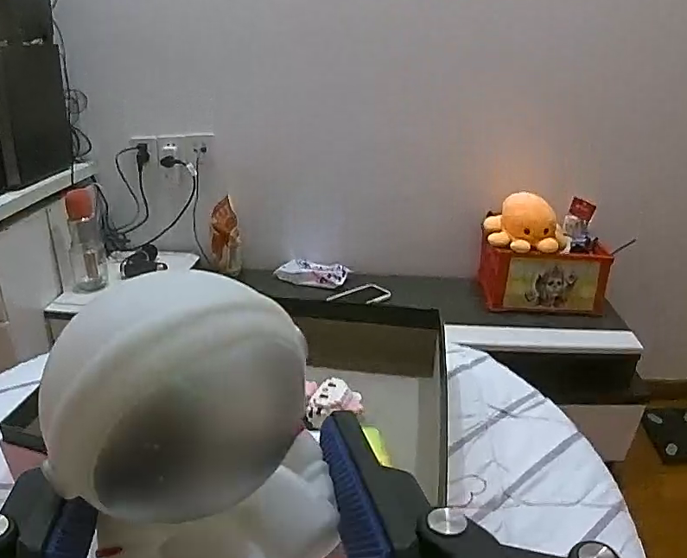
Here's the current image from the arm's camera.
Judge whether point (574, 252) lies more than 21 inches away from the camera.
yes
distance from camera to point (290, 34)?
1256 millimeters
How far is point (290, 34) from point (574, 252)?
886 millimeters
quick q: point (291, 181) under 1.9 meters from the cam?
yes
